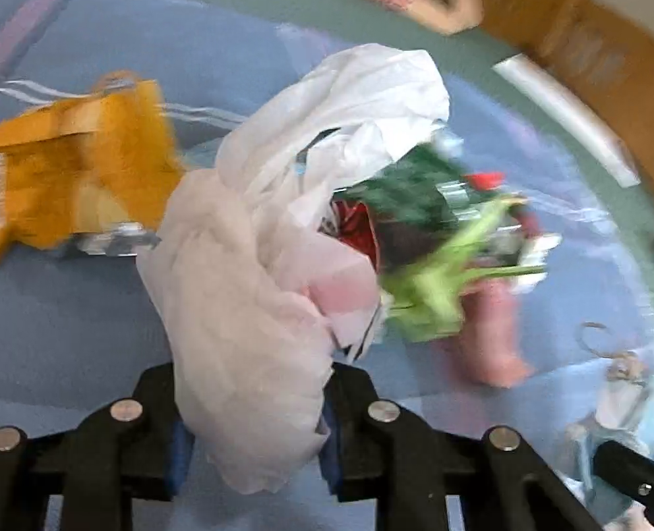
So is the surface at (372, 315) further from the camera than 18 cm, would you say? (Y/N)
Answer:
N.
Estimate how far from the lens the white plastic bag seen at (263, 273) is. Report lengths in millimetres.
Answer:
87 mm.
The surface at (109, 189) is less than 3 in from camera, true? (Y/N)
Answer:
N.
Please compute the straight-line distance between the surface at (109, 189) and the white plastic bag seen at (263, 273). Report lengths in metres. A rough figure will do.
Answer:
0.10 m.
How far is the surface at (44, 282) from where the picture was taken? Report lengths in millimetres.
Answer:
159 mm.
